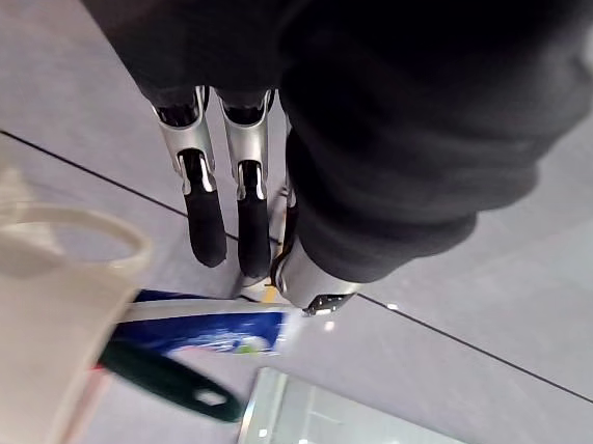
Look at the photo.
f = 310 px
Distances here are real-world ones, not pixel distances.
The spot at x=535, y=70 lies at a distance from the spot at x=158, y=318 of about 5 in.
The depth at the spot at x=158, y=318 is 5 in.
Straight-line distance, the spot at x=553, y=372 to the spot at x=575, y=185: 19 in.
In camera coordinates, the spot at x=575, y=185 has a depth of 33 in.
